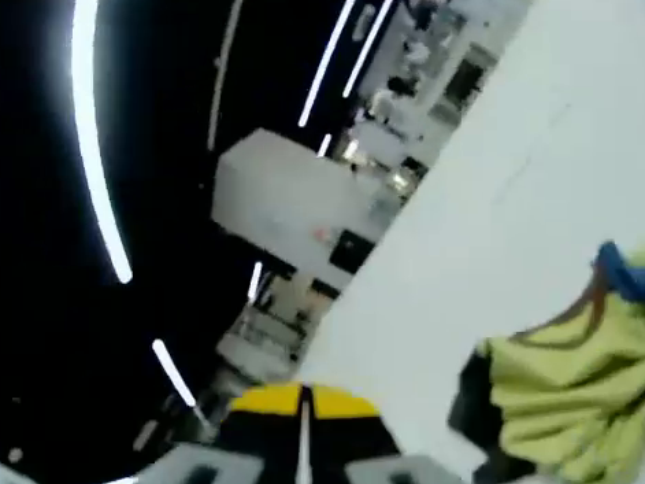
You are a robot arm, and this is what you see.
Pixel (118, 251) — depth? 2.03 m or so.
Pixel (360, 10) — depth? 4.69 m or so.
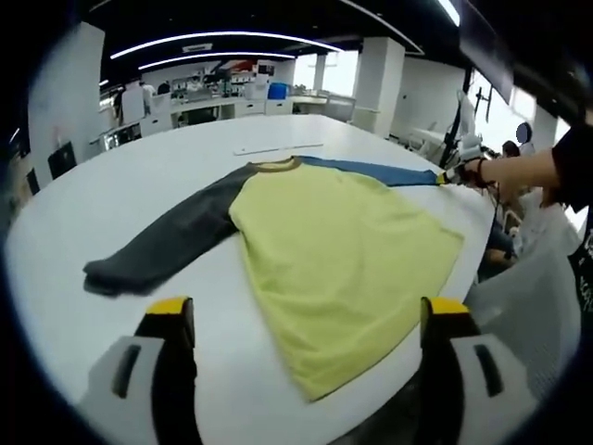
Pixel (253, 266) — depth? 0.22 m or so.
Pixel (429, 150) — depth? 2.08 m or so.
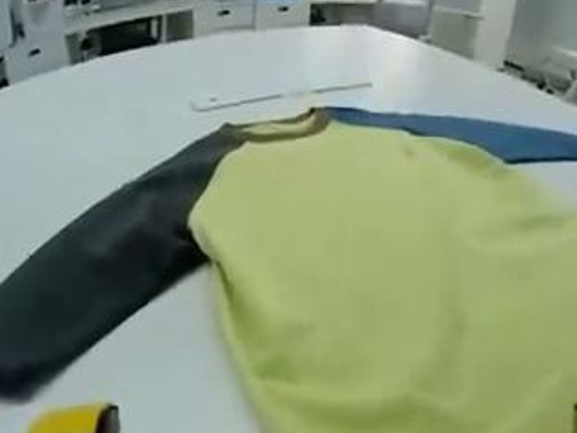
Pixel (171, 182) — depth? 0.36 m or so.
Pixel (148, 41) — depth? 3.00 m or so.
